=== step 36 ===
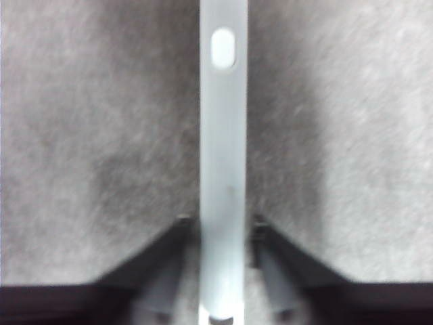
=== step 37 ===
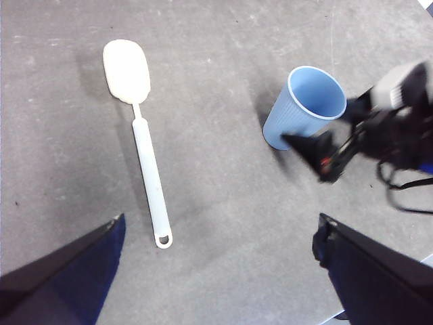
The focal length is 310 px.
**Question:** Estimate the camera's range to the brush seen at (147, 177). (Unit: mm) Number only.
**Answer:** 369

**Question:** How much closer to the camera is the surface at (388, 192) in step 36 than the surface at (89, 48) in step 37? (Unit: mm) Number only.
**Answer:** 300

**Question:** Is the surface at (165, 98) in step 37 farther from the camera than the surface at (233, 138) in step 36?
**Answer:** Yes.

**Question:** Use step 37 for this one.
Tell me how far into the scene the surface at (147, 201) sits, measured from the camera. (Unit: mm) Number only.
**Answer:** 372

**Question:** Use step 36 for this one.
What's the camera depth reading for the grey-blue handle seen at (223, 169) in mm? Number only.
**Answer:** 120

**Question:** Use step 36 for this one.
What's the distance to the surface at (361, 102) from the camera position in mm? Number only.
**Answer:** 147

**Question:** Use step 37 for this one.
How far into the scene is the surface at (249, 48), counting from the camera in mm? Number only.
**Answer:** 552

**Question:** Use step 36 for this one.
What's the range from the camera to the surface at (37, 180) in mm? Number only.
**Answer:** 131

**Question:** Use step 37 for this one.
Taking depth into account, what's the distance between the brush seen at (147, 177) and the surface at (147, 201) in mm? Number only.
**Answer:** 31

